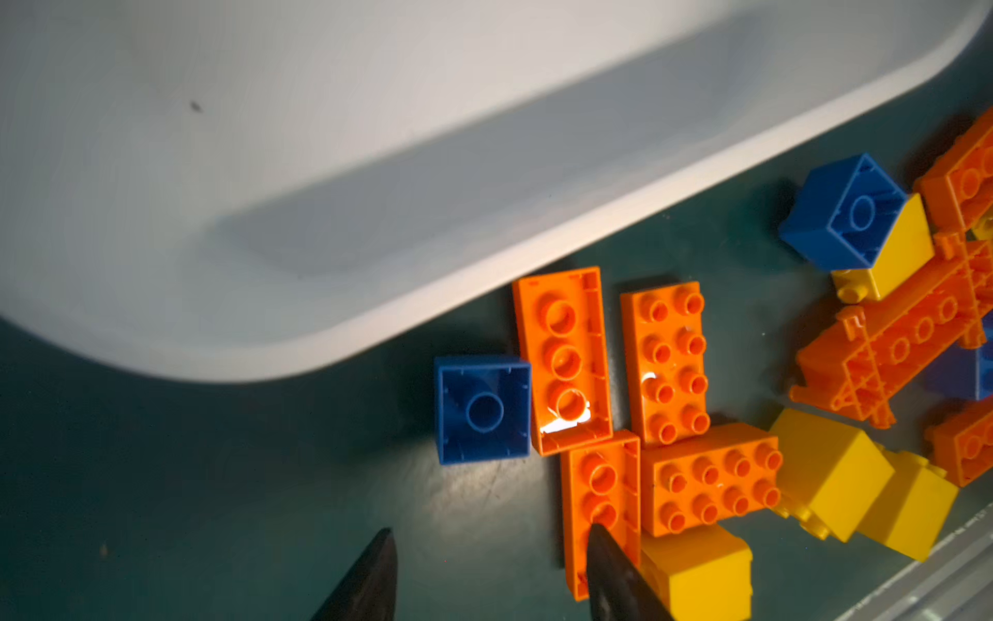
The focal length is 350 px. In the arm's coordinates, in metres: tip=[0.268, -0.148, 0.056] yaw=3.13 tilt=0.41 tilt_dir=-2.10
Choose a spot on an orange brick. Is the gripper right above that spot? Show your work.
Orange brick: at (708, 477)
Going straight down, the gripper lands at: (460, 456)
Offset right in the image: about 0.104 m
Offset up in the image: about -0.011 m
Image right, in the arm's axes = (cos(yaw), sin(yaw)) = (cos(3.13), sin(3.13)) = (-1.000, 0.012)
Image up, in the arm's axes = (-sin(yaw), cos(yaw)) = (-0.012, -1.000)
Move = offset right * image right + offset up * image up = 0.104 * (-1.000, 0.012) + (-0.011) * (-0.012, -1.000) = (-0.104, 0.012) m
Goal = tip + move = (0.268, -0.148) + (-0.104, 0.012) = (0.164, -0.136) m
Length of the move = sqrt((-0.104)^2 + 0.012^2) = 0.105 m
Lined up (within 0.02 m)? 0.105 >= 0.02, so no
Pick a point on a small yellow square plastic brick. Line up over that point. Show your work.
Small yellow square plastic brick: at (832, 477)
Going straight down, the gripper lands at: (460, 456)
Offset right in the image: about 0.159 m
Offset up in the image: about -0.012 m
Image right, in the arm's axes = (cos(yaw), sin(yaw)) = (cos(3.13), sin(3.13)) = (-1.000, 0.012)
Image up, in the arm's axes = (-sin(yaw), cos(yaw)) = (-0.012, -1.000)
Move = offset right * image right + offset up * image up = 0.159 * (-1.000, 0.012) + (-0.012) * (-0.012, -1.000) = (-0.159, 0.014) m
Goal = tip + move = (0.268, -0.148) + (-0.159, 0.014) = (0.109, -0.134) m
Length of the move = sqrt((-0.159)^2 + 0.014^2) = 0.160 m
Lined up already (within 0.02 m)? 0.160 >= 0.02, so no
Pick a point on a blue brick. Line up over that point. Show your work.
Blue brick: at (839, 223)
Going straight down, the gripper lands at: (460, 456)
Offset right in the image: about 0.158 m
Offset up in the image: about 0.090 m
Image right, in the arm's axes = (cos(yaw), sin(yaw)) = (cos(3.13), sin(3.13)) = (-1.000, 0.012)
Image up, in the arm's axes = (-sin(yaw), cos(yaw)) = (-0.012, -1.000)
Move = offset right * image right + offset up * image up = 0.158 * (-1.000, 0.012) + 0.090 * (-0.012, -1.000) = (-0.159, -0.088) m
Goal = tip + move = (0.268, -0.148) + (-0.159, -0.088) = (0.109, -0.236) m
Length of the move = sqrt((-0.159)^2 + (-0.088)^2) = 0.182 m
Lined up already (within 0.02 m)? 0.182 >= 0.02, so no
